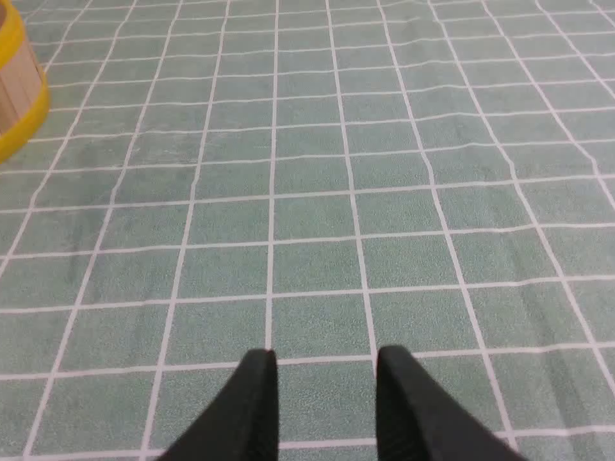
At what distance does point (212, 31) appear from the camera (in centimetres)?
54.1

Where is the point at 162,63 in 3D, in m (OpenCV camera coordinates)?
(-0.124, -0.143, 0.498)

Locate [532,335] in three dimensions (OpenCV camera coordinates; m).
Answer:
(0.105, 0.049, 0.272)

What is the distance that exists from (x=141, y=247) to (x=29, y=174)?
117 mm

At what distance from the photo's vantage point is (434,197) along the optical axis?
35.1 centimetres

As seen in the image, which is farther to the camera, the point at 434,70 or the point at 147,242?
the point at 434,70

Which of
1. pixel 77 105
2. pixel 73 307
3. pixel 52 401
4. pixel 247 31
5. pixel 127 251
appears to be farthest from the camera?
pixel 247 31

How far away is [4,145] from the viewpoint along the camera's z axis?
395mm

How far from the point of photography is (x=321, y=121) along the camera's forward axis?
0.418 m

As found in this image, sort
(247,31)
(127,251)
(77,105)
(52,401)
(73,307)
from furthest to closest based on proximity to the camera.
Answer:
(247,31)
(77,105)
(127,251)
(73,307)
(52,401)

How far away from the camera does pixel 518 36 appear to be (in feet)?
1.638

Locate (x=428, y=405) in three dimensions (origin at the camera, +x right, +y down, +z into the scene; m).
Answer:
(0.019, 0.027, 0.090)

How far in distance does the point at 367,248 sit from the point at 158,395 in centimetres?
13.4

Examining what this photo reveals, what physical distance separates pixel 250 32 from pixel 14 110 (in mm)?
224

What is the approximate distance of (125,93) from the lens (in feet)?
1.512

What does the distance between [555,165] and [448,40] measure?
0.185m

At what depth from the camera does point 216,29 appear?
543 millimetres

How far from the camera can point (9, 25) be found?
1.297 ft

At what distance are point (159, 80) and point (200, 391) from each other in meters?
0.300

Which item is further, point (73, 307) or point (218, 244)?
point (218, 244)

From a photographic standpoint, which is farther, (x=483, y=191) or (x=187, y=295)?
(x=483, y=191)

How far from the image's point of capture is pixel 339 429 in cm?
24.1

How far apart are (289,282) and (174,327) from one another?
0.207ft
